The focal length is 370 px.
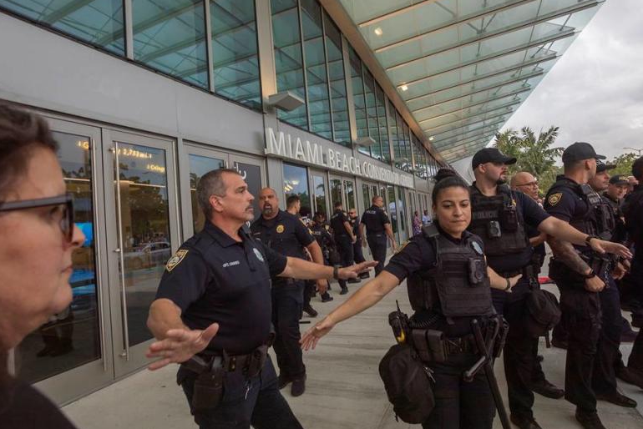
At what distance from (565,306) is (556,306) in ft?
1.16

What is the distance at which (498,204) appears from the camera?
2797 mm

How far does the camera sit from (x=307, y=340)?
213cm

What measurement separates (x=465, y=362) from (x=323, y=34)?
11.0m

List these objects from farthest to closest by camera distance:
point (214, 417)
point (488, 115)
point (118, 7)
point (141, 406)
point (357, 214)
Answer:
point (488, 115) > point (357, 214) > point (118, 7) > point (141, 406) > point (214, 417)

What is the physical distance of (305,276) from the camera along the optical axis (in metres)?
2.56

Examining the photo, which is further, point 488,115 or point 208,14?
point 488,115

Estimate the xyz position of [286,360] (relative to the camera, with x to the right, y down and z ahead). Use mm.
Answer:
(-354, 1470, 3815)

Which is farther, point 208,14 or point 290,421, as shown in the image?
point 208,14

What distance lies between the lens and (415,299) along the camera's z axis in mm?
2284

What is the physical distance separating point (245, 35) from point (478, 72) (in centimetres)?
1275

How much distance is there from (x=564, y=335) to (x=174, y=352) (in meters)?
4.45

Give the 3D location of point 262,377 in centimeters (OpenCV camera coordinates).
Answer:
(-32, 90, 209)

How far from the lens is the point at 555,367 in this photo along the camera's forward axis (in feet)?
12.6

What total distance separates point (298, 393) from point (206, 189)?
92.7 inches

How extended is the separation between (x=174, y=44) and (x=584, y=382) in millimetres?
6162

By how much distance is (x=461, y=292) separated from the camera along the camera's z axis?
6.94 ft

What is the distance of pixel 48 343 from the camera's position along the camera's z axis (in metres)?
3.70

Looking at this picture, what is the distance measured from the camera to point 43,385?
3.47 m

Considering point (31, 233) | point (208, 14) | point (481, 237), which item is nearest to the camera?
point (31, 233)

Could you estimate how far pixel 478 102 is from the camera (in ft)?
69.9

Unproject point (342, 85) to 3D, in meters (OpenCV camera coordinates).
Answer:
(0.75, -4.43, 12.23)
